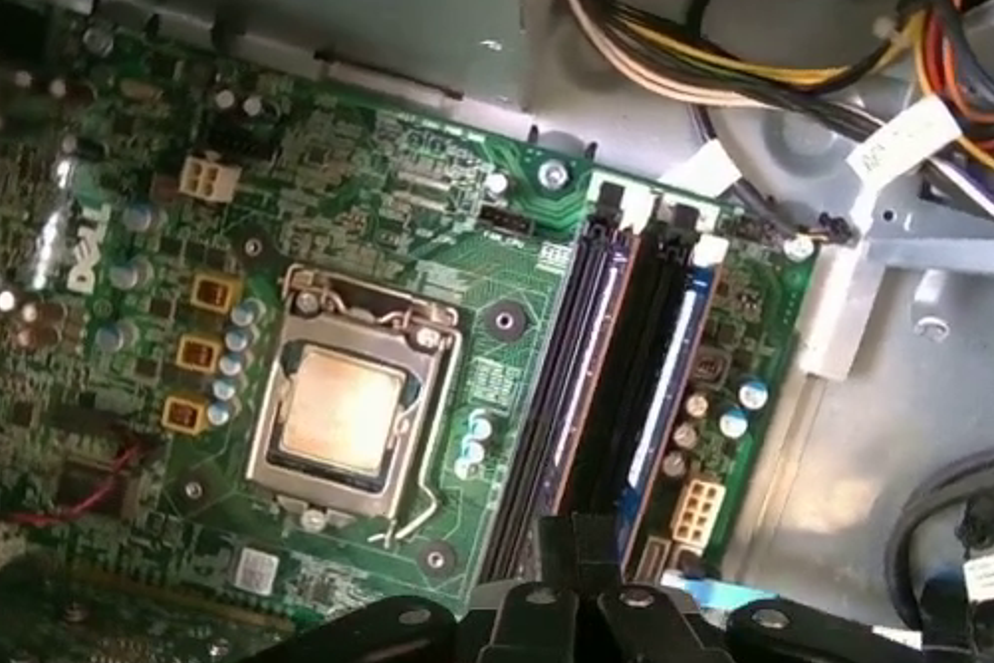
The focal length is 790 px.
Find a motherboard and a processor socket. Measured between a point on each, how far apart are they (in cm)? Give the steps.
Motherboard: at (326, 334), depth ≈ 22.2 cm
Processor socket: at (366, 354), depth ≈ 22.3 cm
Gap in the image plane ≈ 1.3 cm
Depth gap = 22.3 − 22.2 = 0.1 cm
Straight-line distance = √(gap in the image plane² + depth gap²) = √(1.3² + 0.1²) = 1.3 cm
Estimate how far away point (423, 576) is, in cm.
23.6
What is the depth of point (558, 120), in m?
0.227
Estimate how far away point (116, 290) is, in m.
0.226
